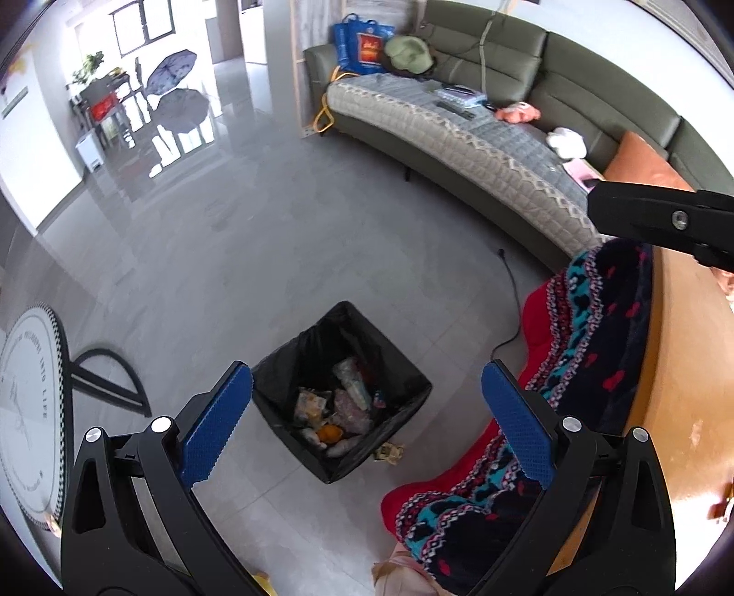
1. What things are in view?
A lined bin with rubbish in it, a green sofa, a patterned cloth, a wooden surface, an open umbrella and a round stool-like object are in view.
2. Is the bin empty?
No, it has rubbish inside.
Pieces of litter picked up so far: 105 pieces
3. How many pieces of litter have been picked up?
So far, 105 pieces of litter have been picked up.
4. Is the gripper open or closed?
It is open.
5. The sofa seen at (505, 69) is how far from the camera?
97.5 centimetres
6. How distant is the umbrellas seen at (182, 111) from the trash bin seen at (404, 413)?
335.0 centimetres
